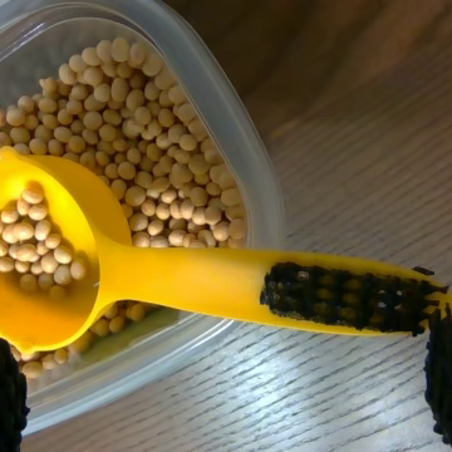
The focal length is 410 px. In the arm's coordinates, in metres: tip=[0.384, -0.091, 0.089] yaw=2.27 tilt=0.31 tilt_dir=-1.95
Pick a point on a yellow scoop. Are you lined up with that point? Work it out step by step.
Yellow scoop: pixel (201, 280)
Where the gripper would land: (224, 322)
Error right in the picture ≈ -0.006 m
Error up in the picture ≈ 0.014 m
Picture right, in the arm's axes = (cos(yaw), sin(yaw)) = (cos(2.27), sin(2.27)) = (-0.644, 0.765)
Picture up, in the arm's axes = (-sin(yaw), cos(yaw)) = (-0.765, -0.644)
Move = error right × picture right + error up × picture up = -0.006 × (-0.644, 0.765) + 0.014 × (-0.765, -0.644) = (-0.007, -0.014) m
Target = tip + move = (0.384, -0.091) + (-0.007, -0.014) = (0.377, -0.105) m
Distance to move = √((-0.007)² + (-0.014)²) = 0.016 m
Lined up (within 0.02 m)? 0.016 < 0.02, so yes
